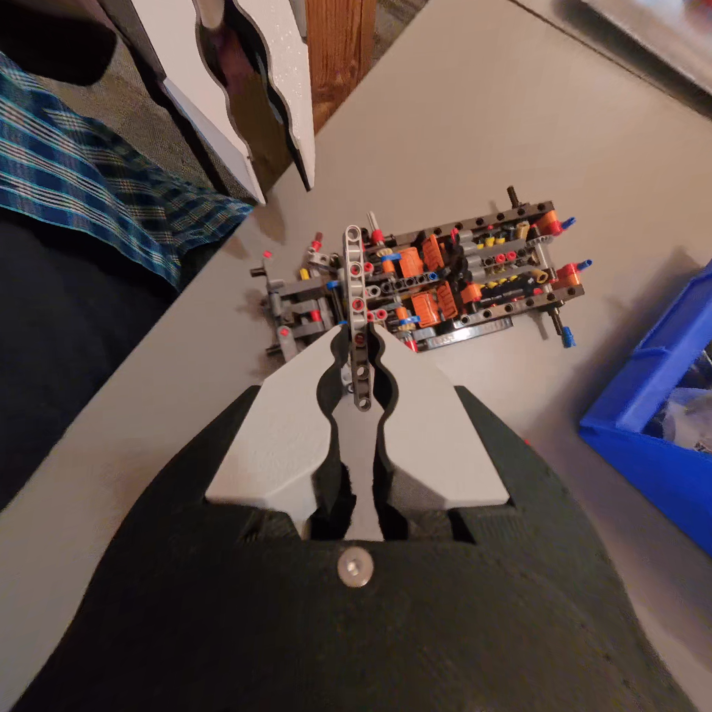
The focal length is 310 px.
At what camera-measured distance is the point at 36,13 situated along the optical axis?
213mm

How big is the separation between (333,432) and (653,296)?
300mm

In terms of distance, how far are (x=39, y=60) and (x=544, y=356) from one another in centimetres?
44.5

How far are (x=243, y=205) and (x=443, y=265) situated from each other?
0.301 metres

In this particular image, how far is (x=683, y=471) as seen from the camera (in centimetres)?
15.1

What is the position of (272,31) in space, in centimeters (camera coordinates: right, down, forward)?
(-4.0, -15.8, 14.8)

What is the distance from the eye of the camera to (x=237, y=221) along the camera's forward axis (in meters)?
0.341

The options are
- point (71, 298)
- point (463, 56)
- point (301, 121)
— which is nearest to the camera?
point (301, 121)

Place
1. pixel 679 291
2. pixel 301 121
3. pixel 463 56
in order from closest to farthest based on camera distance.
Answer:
pixel 301 121 → pixel 679 291 → pixel 463 56

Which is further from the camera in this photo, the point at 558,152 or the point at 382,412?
the point at 558,152

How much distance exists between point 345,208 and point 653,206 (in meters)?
0.260

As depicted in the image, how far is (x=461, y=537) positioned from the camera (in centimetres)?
6.0

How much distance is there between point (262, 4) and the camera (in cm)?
14.4

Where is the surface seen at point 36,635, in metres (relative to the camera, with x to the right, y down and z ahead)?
(-0.192, 0.167, 0.186)

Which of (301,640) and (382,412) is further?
(382,412)

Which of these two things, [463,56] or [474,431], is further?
[463,56]

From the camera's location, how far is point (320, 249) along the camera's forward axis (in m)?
0.235

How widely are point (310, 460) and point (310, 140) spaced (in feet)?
0.579

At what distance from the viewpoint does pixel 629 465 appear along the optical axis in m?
0.193

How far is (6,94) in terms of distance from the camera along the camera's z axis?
0.540 ft

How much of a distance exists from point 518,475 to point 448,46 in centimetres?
36.8

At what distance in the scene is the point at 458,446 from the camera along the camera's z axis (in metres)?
0.075

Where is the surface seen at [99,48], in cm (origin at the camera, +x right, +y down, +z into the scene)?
(-20.4, -24.6, 24.5)
